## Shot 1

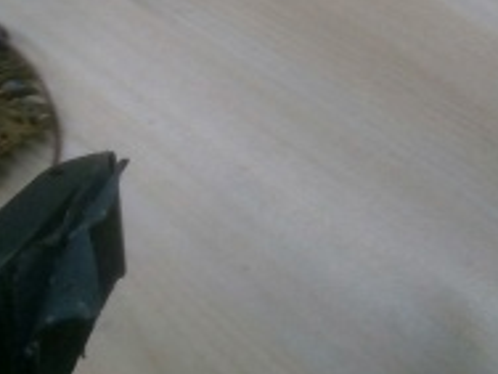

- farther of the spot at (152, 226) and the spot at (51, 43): spot at (51, 43)
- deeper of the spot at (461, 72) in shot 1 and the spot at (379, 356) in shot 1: spot at (461, 72) in shot 1
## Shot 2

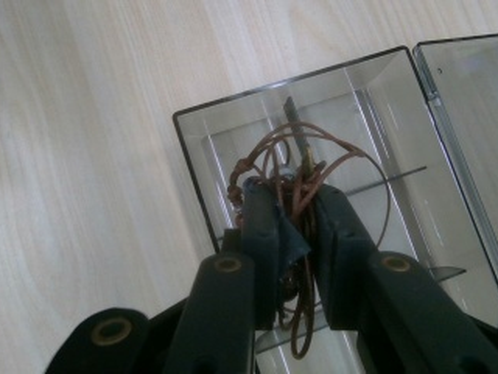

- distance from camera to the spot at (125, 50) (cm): 20.7
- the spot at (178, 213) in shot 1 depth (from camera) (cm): 14.3
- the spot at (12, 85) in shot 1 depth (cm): 15.2
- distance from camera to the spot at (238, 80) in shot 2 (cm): 20.9
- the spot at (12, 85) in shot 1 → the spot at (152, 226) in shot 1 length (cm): 5.4
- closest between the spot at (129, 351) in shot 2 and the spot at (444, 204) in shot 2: spot at (129, 351) in shot 2
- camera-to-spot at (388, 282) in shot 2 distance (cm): 6.3
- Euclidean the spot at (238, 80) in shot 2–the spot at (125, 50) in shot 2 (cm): 7.1
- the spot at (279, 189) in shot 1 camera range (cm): 14.4
